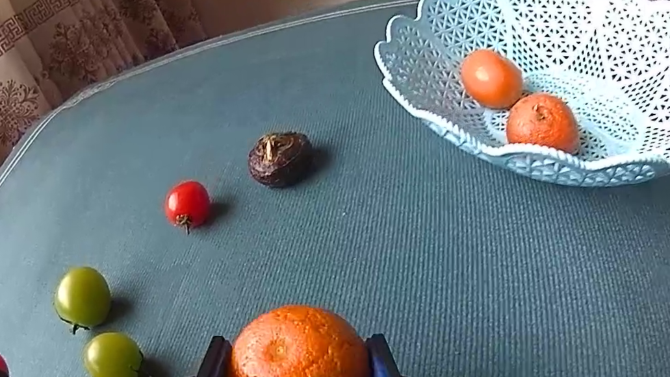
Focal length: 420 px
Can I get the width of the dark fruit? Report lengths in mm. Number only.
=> 39
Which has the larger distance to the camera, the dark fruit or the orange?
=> dark fruit
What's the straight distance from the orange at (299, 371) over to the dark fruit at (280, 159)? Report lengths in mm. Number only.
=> 163
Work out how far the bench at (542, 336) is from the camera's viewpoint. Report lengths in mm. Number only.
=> 144
